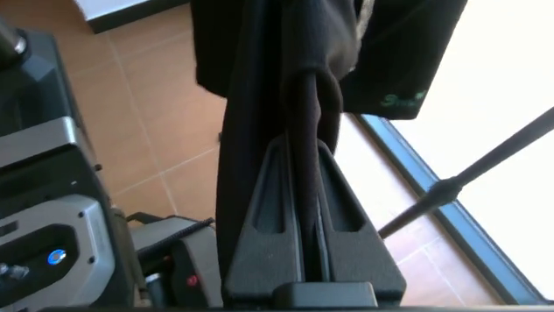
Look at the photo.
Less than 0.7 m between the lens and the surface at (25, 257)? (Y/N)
Y
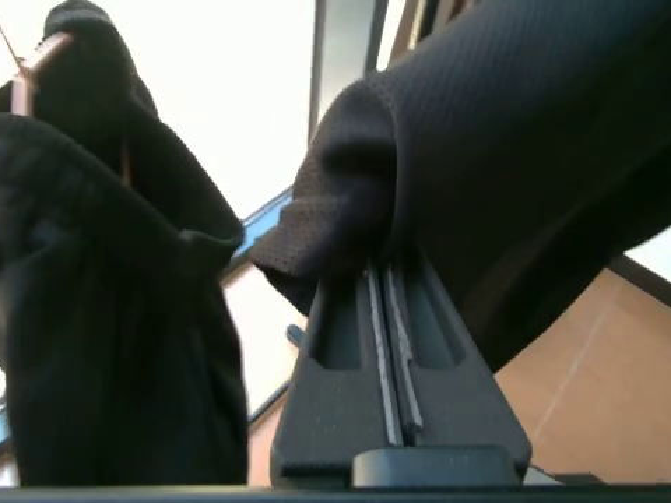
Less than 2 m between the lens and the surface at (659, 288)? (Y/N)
Y
